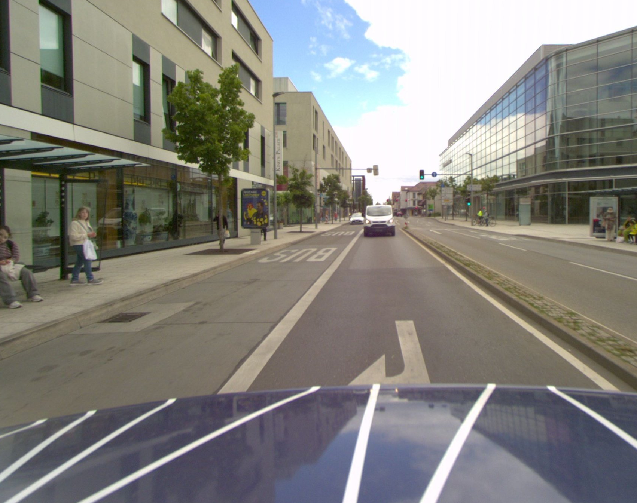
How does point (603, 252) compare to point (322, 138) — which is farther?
point (322, 138)

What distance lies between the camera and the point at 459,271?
26.2 feet

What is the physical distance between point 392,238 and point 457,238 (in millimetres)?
3236

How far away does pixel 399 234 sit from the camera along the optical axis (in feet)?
63.4

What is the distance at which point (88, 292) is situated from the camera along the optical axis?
771 centimetres

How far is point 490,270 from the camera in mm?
7135

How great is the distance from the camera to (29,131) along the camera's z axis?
30.5ft

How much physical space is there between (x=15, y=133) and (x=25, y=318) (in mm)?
5391

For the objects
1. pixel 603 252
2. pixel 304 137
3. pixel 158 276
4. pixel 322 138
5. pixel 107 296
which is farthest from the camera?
pixel 322 138

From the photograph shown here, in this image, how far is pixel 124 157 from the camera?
12432mm

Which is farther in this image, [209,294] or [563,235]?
[563,235]

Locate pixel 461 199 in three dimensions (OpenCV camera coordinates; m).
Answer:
(29.60, -10.55, 65.36)

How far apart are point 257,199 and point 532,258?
11571mm

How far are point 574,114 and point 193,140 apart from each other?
67.6m

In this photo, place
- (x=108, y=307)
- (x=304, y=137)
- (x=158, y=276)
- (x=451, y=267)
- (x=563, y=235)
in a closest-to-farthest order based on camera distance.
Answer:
(x=108, y=307) < (x=451, y=267) < (x=158, y=276) < (x=563, y=235) < (x=304, y=137)

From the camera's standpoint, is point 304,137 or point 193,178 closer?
point 193,178

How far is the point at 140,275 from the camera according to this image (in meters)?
9.50

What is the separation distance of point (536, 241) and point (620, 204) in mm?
5220

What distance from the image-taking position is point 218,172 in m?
12.5

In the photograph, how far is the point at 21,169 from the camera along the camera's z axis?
677 centimetres

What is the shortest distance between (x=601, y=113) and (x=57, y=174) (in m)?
75.2

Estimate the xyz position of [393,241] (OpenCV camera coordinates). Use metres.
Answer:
(3.57, -0.44, 15.39)

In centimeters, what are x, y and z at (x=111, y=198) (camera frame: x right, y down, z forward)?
(-649, -180, 1221)
